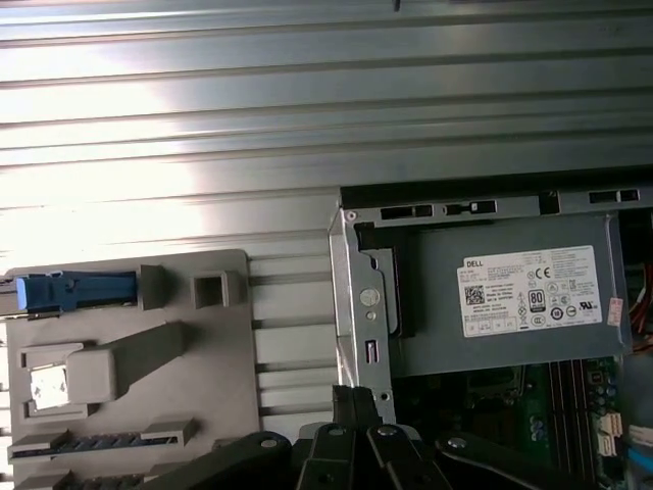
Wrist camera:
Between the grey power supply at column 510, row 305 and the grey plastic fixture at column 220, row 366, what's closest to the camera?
the grey power supply
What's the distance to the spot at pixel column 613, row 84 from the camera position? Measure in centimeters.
39.2 centimeters
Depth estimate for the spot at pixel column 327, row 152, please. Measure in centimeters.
38.0 centimeters
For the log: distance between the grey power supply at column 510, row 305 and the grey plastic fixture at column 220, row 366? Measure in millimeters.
254 millimeters
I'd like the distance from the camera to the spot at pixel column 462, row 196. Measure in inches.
8.2 inches
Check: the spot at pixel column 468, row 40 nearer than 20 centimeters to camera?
no
